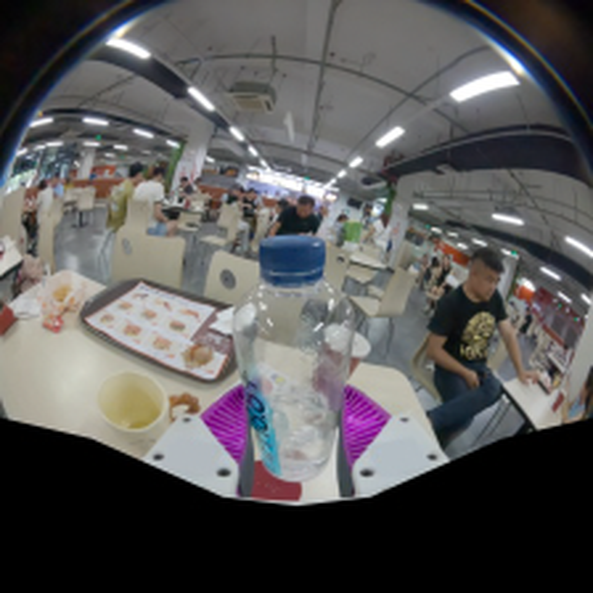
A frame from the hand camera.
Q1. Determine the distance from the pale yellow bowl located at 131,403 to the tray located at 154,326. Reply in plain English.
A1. 26.2 centimetres or so.

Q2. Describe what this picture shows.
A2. A gripper with purple ribbed pads is at a clear plastic bottle with a blue cap, by a table with a tray and a cup in a busy canteen-style dining hall.

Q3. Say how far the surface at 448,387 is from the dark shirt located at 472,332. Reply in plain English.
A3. About 29.9 centimetres, straight-line.

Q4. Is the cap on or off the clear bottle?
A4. The cap is on the bottle.

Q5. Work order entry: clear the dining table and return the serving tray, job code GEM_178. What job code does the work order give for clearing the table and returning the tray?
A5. The job code is GEM_178.

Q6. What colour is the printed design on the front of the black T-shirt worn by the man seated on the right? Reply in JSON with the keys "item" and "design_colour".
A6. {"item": "black T-shirt", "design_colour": "gold"}

